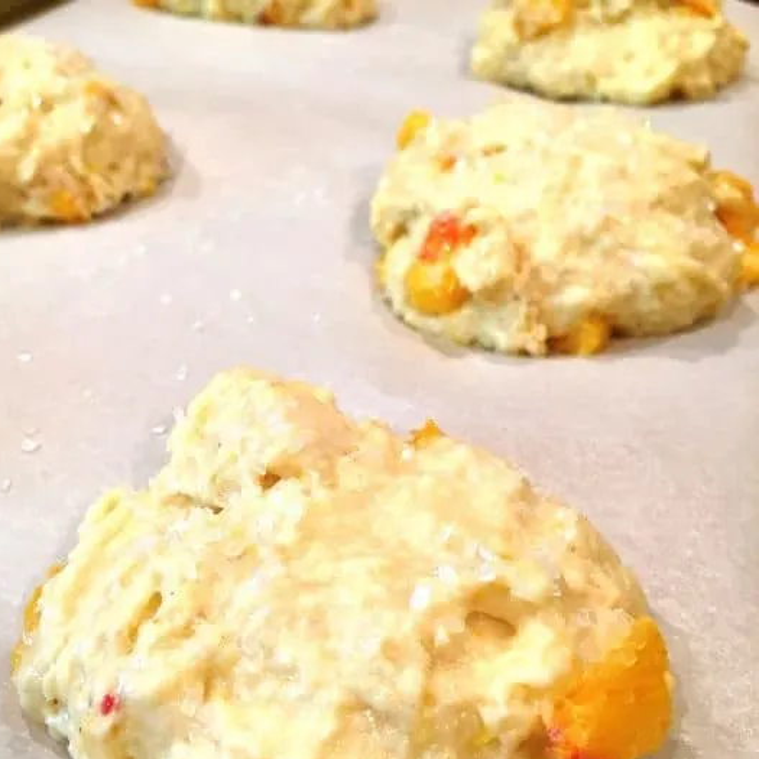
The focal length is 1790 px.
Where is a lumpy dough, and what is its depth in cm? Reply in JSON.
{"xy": [343, 642], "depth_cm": 20.1}
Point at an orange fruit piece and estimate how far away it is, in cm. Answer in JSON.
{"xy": [615, 707], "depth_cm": 19.9}
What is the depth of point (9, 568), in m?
0.230
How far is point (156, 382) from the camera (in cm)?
26.5
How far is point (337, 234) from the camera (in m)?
0.301
